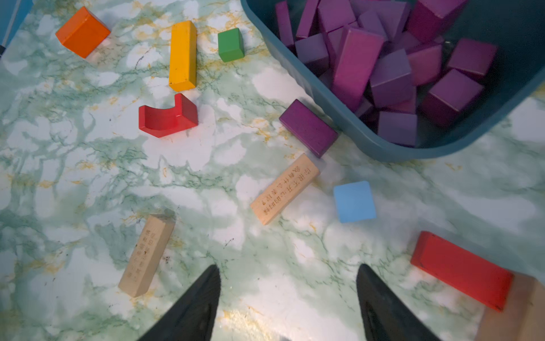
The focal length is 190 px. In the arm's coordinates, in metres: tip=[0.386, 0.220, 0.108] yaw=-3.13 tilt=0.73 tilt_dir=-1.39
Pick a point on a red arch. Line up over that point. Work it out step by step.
Red arch: at (168, 115)
Going straight down, the gripper lands at: (298, 248)
Gap right in the image ≈ -0.157 m
Gap up in the image ≈ 0.139 m
Image right, in the arm's axes = (cos(yaw), sin(yaw)) = (cos(-3.13), sin(-3.13)) = (-1.000, -0.012)
Image up, in the arm's axes = (-sin(yaw), cos(yaw)) = (0.012, -1.000)
Move = gap right × image right + gap up × image up = -0.157 × (-1.000, -0.012) + 0.139 × (0.012, -1.000) = (0.159, -0.137) m
New position = tip + move = (0.386, 0.220) + (0.159, -0.137) = (0.545, 0.083) m
Distance to move = √(0.159² + (-0.137)²) = 0.210 m
Lined up before the move (within 0.02 m)? 0.210 ≥ 0.02, so no
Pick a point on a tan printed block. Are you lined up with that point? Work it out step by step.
Tan printed block: at (284, 189)
Going straight down, the gripper lands at: (298, 248)
Gap right in the image ≈ -0.012 m
Gap up in the image ≈ 0.053 m
Image right, in the arm's axes = (cos(yaw), sin(yaw)) = (cos(-3.13), sin(-3.13)) = (-1.000, -0.012)
Image up, in the arm's axes = (-sin(yaw), cos(yaw)) = (0.012, -1.000)
Move = gap right × image right + gap up × image up = -0.012 × (-1.000, -0.012) + 0.053 × (0.012, -1.000) = (0.013, -0.053) m
New position = tip + move = (0.386, 0.220) + (0.013, -0.053) = (0.399, 0.167) m
Distance to move = √(0.013² + (-0.053)²) = 0.055 m
Lined up (within 0.02 m)? 0.055 ≥ 0.02, so no
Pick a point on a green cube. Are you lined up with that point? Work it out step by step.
Green cube: at (230, 44)
Going straight down, the gripper lands at: (298, 248)
Gap right in the image ≈ -0.081 m
Gap up in the image ≈ 0.222 m
Image right, in the arm's axes = (cos(yaw), sin(yaw)) = (cos(-3.13), sin(-3.13)) = (-1.000, -0.012)
Image up, in the arm's axes = (-sin(yaw), cos(yaw)) = (0.012, -1.000)
Move = gap right × image right + gap up × image up = -0.081 × (-1.000, -0.012) + 0.222 × (0.012, -1.000) = (0.084, -0.221) m
New position = tip + move = (0.386, 0.220) + (0.084, -0.221) = (0.470, -0.001) m
Distance to move = √(0.084² + (-0.221)²) = 0.236 m
Lined up (within 0.02 m)? 0.236 ≥ 0.02, so no
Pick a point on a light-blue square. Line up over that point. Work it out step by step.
Light-blue square: at (355, 202)
Going straight down, the gripper lands at: (298, 248)
Gap right in the image ≈ 0.049 m
Gap up in the image ≈ 0.039 m
Image right, in the arm's axes = (cos(yaw), sin(yaw)) = (cos(-3.13), sin(-3.13)) = (-1.000, -0.012)
Image up, in the arm's axes = (-sin(yaw), cos(yaw)) = (0.012, -1.000)
Move = gap right × image right + gap up × image up = 0.049 × (-1.000, -0.012) + 0.039 × (0.012, -1.000) = (-0.049, -0.040) m
New position = tip + move = (0.386, 0.220) + (-0.049, -0.040) = (0.337, 0.180) m
Distance to move = √((-0.049)² + (-0.040)²) = 0.063 m
Lined up before the move (within 0.02 m)? 0.063 ≥ 0.02, so no
